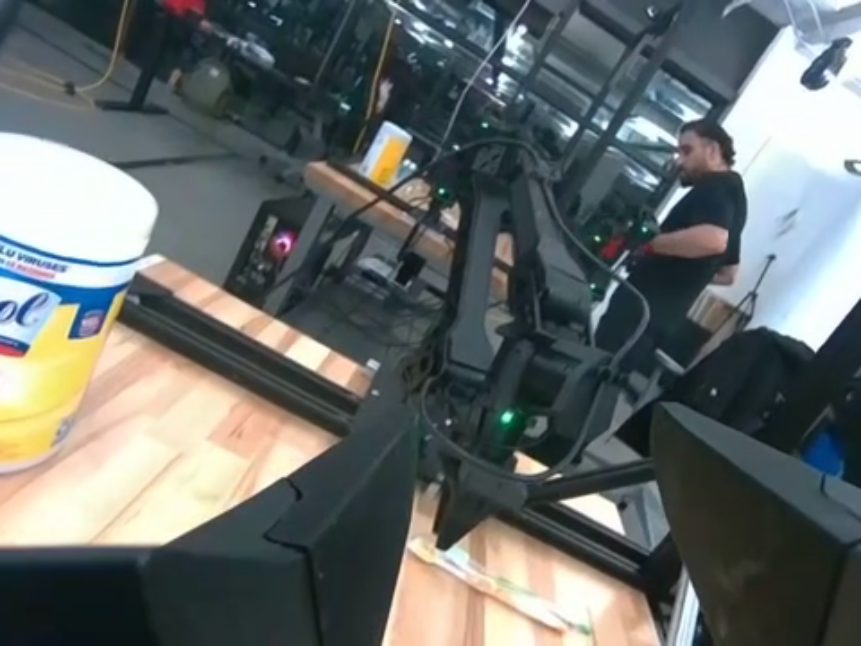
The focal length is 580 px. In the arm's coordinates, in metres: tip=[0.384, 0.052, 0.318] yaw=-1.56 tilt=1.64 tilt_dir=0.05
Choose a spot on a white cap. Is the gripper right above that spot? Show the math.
White cap: pixel (40, 191)
Spot straight below the gripper: below the image
Error right in the image ≈ -0.252 m
Error up in the image ≈ 0.240 m
Image right, in the arm's axes = (cos(yaw), sin(yaw)) = (cos(-1.56), sin(-1.56)) = (0.011, -1.000)
Image up, in the arm's axes = (-sin(yaw), cos(yaw)) = (1.000, 0.011)
Move = error right × image right + error up × image up = -0.252 × (0.011, -1.000) + 0.240 × (1.000, 0.011) = (0.237, 0.255) m
Target = tip + move = (0.384, 0.052) + (0.237, 0.255) = (0.621, 0.307) m
Length of the move = √(0.237² + 0.255²) = 0.348 m
Lined up (within 0.02 m)? 0.348 ≥ 0.02, so no
